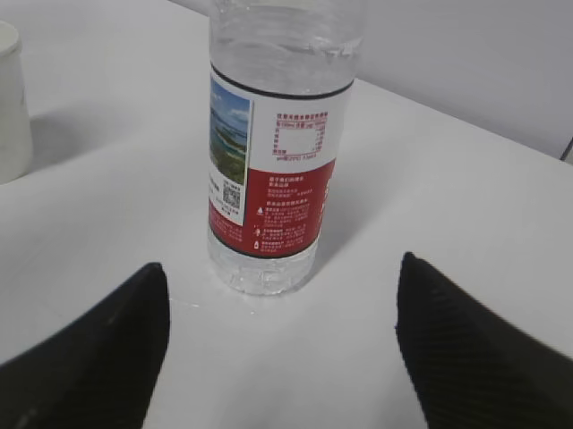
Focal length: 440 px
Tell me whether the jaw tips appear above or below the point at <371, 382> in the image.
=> above
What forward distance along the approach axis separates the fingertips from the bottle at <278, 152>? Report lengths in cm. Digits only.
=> 7.7
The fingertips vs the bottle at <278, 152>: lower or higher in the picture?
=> lower
